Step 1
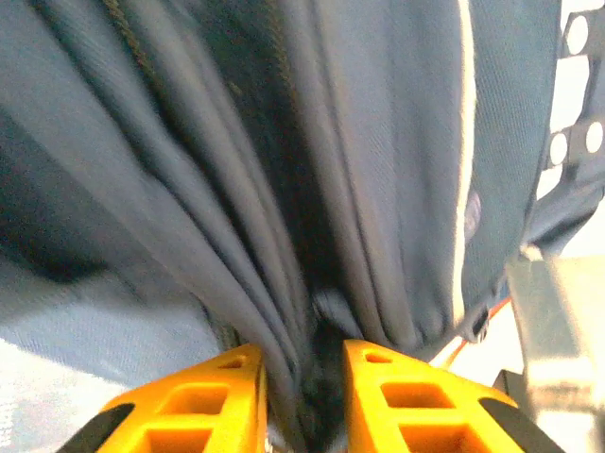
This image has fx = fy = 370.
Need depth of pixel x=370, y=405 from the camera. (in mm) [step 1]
~62 millimeters
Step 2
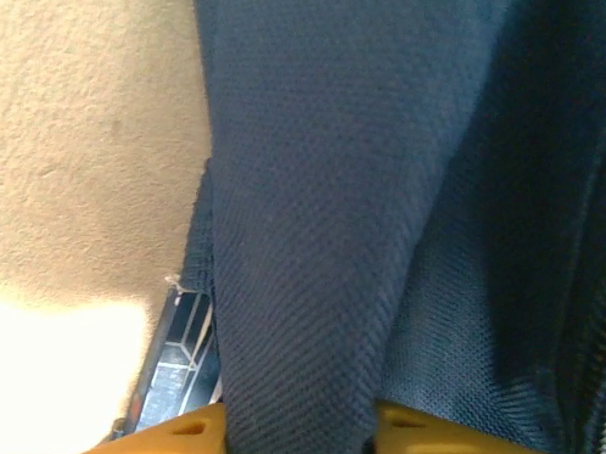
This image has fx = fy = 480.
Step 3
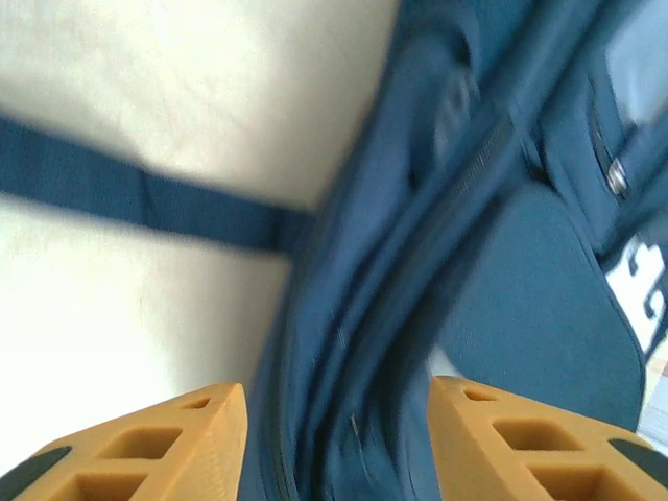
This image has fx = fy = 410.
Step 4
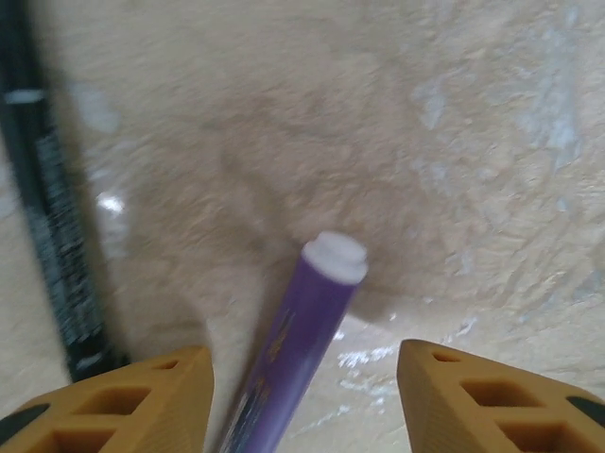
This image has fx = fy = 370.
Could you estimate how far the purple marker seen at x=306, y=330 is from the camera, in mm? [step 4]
~84 millimeters
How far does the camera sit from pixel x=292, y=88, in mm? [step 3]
~167 millimeters
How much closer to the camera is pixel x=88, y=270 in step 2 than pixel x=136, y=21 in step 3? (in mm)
33 millimeters
